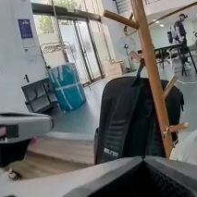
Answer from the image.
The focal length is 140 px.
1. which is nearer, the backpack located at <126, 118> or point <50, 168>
Pretty sure it's the backpack located at <126, 118>.
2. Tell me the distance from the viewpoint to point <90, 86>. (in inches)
The depth is 176.9 inches.
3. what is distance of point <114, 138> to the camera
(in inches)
About 16.0 inches from the camera.
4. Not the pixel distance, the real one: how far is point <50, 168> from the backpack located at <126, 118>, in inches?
approx 60.8 inches
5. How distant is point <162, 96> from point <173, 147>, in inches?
The distance is about 7.4 inches.
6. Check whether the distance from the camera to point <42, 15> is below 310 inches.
yes
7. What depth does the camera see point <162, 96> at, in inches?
About 14.3 inches.
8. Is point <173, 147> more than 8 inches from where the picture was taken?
yes
